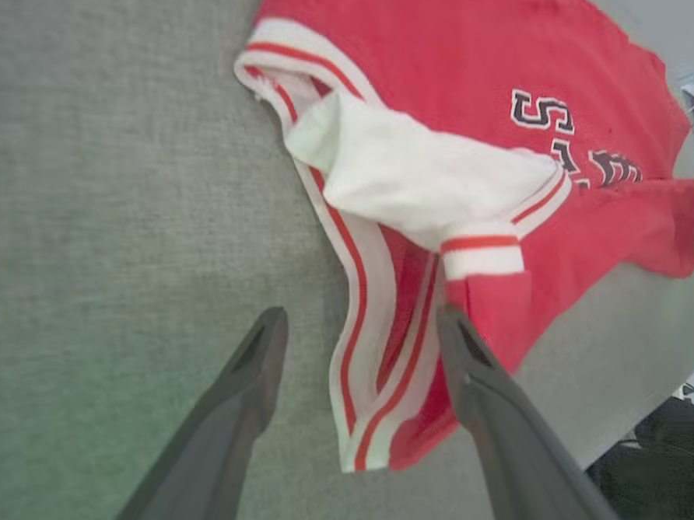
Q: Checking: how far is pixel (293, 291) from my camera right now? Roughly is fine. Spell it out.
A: Fourteen centimetres
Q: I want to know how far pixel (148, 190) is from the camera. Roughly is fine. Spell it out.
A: Twelve centimetres
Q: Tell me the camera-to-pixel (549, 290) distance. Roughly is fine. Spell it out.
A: Twenty centimetres
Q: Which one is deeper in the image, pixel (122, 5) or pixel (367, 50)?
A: Pixel (367, 50)
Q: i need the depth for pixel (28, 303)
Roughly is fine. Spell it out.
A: Ten centimetres
